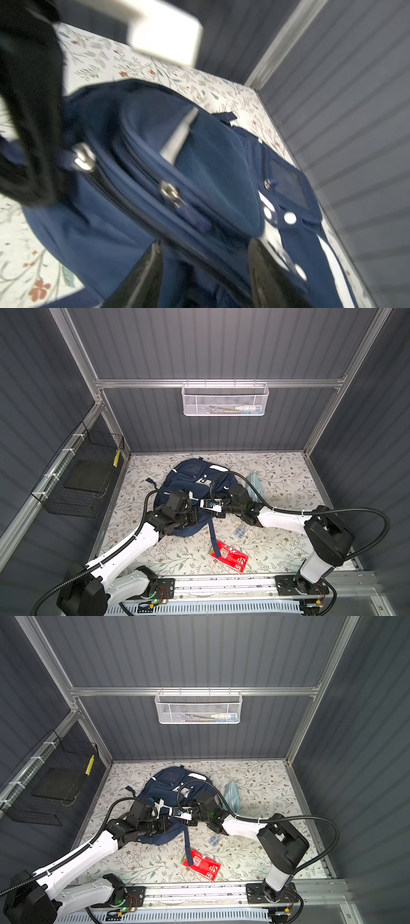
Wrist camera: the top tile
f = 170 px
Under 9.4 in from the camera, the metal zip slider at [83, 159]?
Yes
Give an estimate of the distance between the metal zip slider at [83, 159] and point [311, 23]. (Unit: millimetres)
701 mm
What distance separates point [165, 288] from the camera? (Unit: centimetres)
13.4 cm
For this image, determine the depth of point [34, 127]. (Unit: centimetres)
8.0 cm
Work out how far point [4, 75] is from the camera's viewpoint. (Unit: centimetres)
6.7 cm
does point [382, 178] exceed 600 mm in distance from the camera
No
